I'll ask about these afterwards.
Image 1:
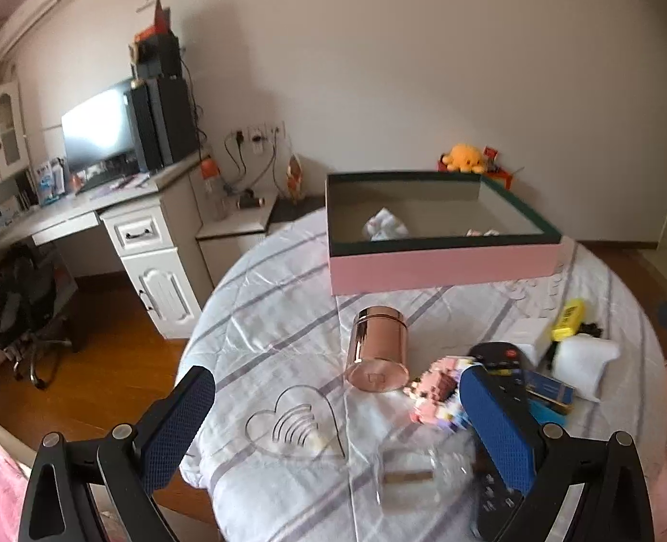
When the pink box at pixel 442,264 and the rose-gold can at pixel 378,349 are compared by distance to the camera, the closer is the rose-gold can.
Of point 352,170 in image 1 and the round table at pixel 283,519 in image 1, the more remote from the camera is point 352,170 in image 1.
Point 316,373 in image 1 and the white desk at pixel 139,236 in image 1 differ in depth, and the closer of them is point 316,373 in image 1.
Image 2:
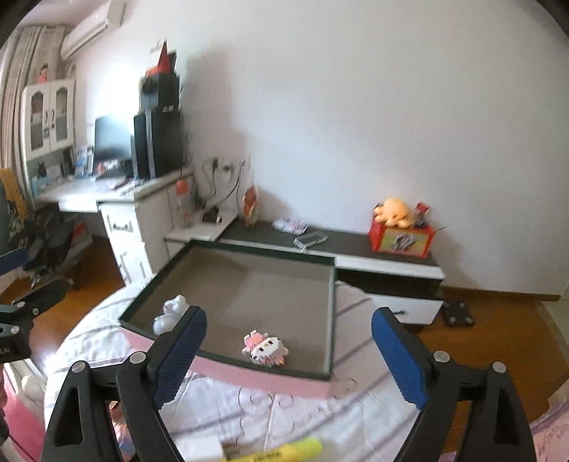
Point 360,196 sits 126 cm from the camera.
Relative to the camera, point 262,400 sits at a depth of 22 cm.
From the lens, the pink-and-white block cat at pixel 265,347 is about 26 cm away.
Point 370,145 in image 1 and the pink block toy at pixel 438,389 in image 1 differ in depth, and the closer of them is the pink block toy at pixel 438,389 in image 1.
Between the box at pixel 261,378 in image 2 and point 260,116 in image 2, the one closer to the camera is the box at pixel 261,378 in image 2.
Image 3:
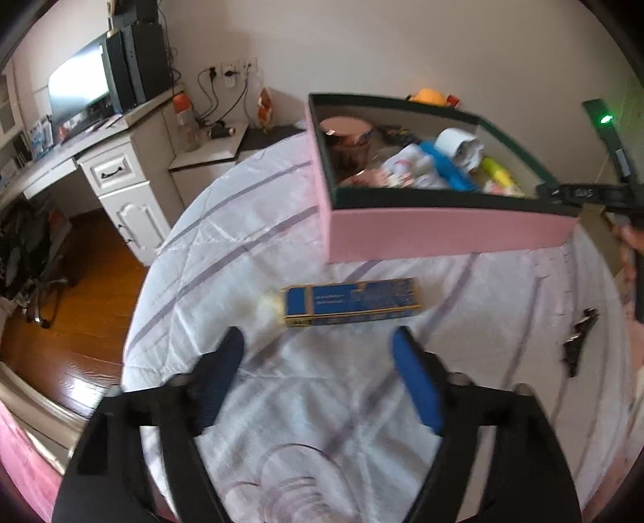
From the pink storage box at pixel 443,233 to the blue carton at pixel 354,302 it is 8 cm.
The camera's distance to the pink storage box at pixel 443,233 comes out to 15 cm.
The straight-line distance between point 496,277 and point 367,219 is 12 cm.
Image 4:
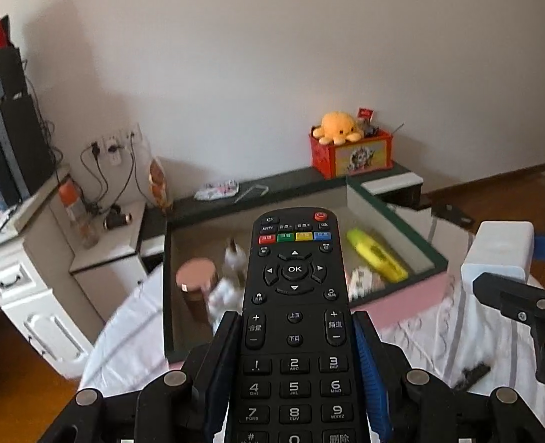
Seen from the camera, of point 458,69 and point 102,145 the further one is point 458,69.
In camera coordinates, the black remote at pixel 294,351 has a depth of 9 cm.
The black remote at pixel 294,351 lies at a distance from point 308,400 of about 2 cm.
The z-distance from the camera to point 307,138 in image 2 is 118 cm.
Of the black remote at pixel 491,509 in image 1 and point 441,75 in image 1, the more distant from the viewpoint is point 441,75 in image 1.
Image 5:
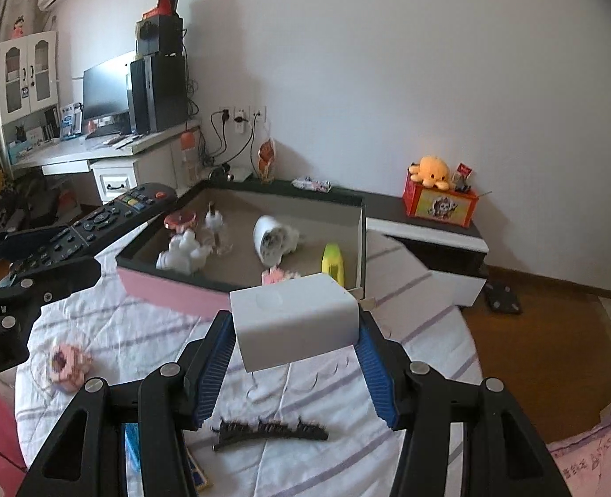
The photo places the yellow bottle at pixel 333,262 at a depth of 33 cm.
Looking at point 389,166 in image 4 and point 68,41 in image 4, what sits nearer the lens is point 68,41 in image 4.
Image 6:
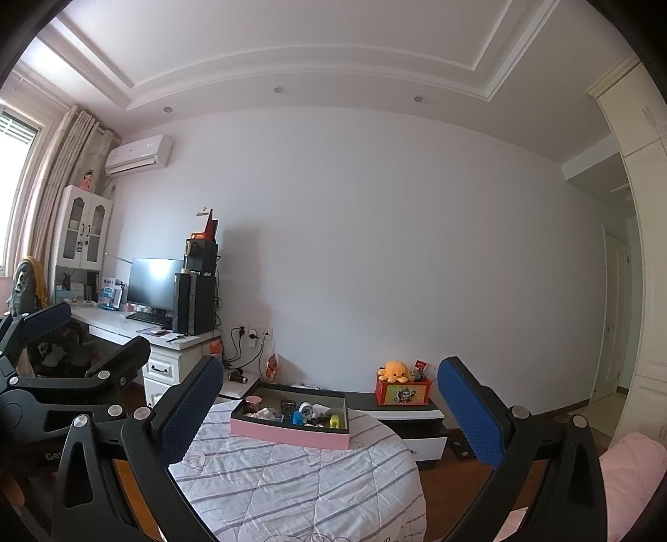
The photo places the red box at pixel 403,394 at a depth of 142 cm.
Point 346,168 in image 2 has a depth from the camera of 121 cm.
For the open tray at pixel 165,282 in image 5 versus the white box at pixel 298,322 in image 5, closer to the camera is the white box.
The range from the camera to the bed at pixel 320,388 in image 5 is 22 cm.
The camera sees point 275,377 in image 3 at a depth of 12 cm.
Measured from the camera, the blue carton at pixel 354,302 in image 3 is 13 cm away.
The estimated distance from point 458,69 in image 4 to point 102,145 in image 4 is 188 cm.
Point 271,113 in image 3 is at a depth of 97 cm.
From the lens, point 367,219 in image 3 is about 14 cm away.
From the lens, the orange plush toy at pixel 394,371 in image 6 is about 145 cm away.
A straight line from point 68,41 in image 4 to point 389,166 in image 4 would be 152 cm long.
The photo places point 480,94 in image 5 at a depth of 95 cm.
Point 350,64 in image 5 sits 101 cm from the camera.
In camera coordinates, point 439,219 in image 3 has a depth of 14 cm.
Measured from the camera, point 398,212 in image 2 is 106 cm away.
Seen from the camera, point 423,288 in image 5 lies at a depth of 33 cm.
